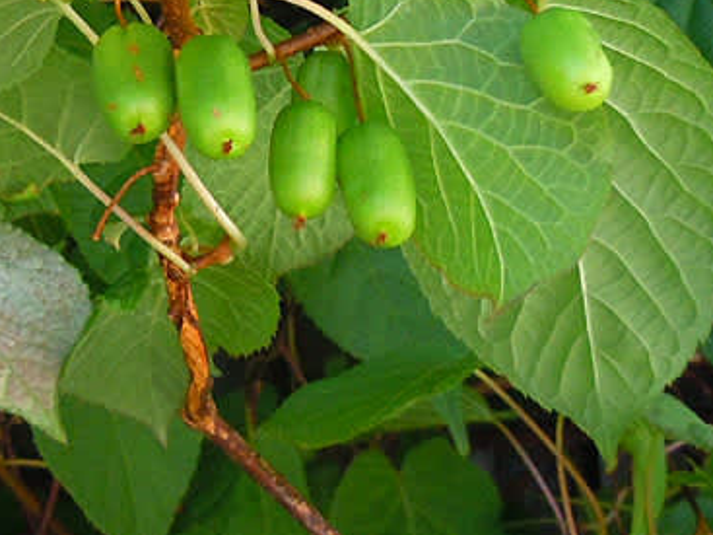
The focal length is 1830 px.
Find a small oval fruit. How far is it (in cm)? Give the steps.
Pixel: (214, 98)
Edge pixels: (204, 35), (226, 158)
Apparent span = √((226 - 204)² + (158 - 35)²) = 125 px
Actual span ≈ 2.3 cm
Distance = focal length × actual span / apparent span = 1830 × 2.3 / 125 = 33.7 cm
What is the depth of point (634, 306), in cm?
39.1
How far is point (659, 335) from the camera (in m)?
0.389
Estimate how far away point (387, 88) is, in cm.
36.7
